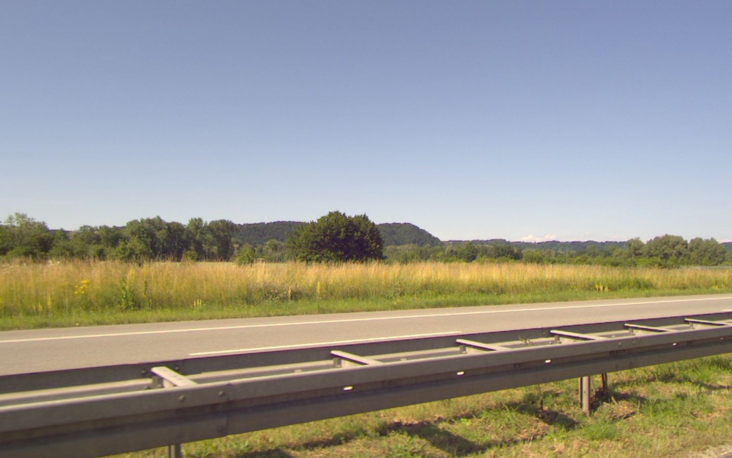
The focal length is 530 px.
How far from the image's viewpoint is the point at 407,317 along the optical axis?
13.5 meters

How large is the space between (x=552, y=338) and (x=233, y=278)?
17.1 meters

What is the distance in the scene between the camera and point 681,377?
20.9ft

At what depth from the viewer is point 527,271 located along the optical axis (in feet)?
100.0

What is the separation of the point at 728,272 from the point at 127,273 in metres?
43.4

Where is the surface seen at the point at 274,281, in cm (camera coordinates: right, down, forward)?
(-373, 205, 2115)

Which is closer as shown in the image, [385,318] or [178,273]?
[385,318]

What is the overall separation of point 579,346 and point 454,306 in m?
13.0

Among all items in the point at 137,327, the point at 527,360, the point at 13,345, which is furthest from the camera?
the point at 137,327

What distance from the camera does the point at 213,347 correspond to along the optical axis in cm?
877

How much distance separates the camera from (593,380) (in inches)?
241

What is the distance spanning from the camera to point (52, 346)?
8508 mm

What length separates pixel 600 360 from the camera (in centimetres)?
490

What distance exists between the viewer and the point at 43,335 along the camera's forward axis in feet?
31.8

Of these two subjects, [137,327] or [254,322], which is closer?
[137,327]

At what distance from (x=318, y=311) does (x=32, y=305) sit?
9.05 m

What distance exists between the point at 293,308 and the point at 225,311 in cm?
221

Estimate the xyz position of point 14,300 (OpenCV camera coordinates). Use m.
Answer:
(-10.92, 2.12, 15.71)

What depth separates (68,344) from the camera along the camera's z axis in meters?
8.75

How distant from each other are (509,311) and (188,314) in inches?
357

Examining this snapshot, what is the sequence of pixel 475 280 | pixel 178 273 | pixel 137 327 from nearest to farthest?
pixel 137 327
pixel 178 273
pixel 475 280

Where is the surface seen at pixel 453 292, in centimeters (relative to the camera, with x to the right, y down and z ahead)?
(347, 243, 2147)

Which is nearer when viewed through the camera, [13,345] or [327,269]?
[13,345]
